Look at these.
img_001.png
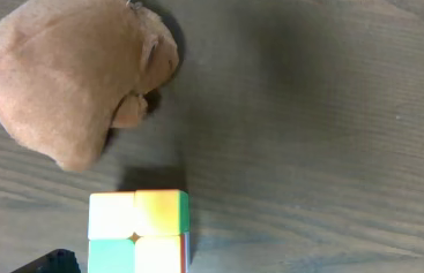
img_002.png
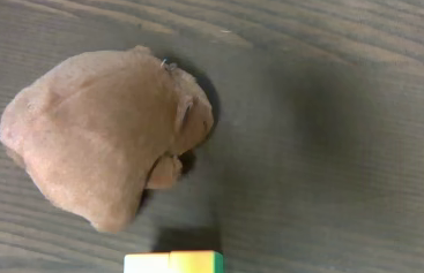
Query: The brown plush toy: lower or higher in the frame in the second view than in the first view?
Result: lower
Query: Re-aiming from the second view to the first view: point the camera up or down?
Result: down
